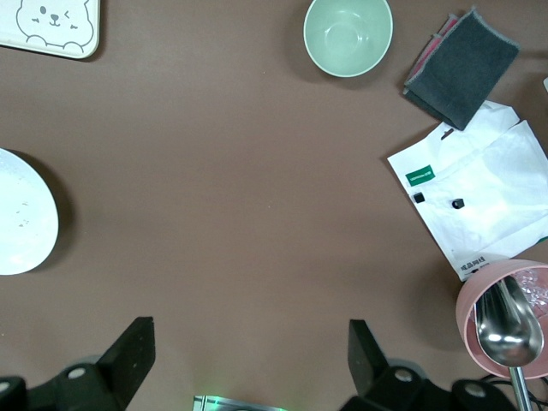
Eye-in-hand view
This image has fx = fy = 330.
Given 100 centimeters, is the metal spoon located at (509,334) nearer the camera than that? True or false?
true
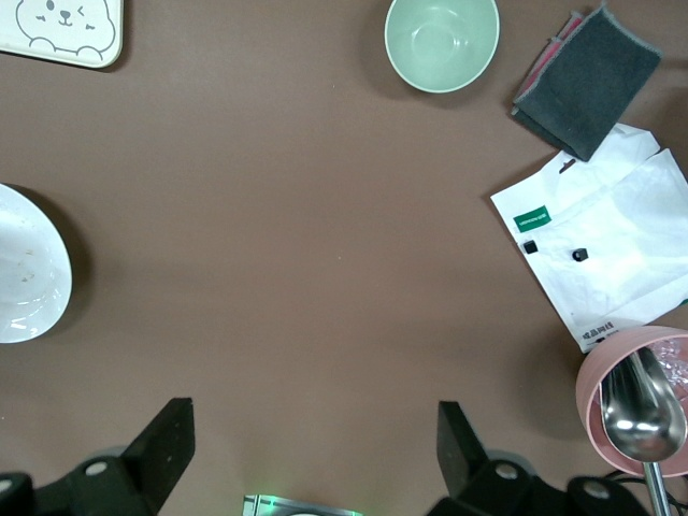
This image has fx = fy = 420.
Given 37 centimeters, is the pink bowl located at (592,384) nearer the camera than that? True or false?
false
